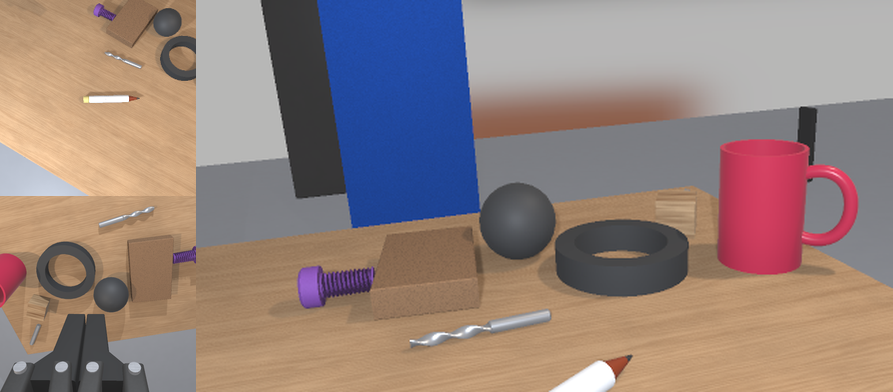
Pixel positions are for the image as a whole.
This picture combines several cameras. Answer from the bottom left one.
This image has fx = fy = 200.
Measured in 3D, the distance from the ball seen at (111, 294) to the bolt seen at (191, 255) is 15.6 centimetres.
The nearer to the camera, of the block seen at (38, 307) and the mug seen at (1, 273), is the mug.
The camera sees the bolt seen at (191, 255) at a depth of 34.5 centimetres.
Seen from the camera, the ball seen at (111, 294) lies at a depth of 34.5 centimetres.
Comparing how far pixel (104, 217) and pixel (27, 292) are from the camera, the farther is pixel (27, 292).
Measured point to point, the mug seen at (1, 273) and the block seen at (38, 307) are 10.2 centimetres apart.
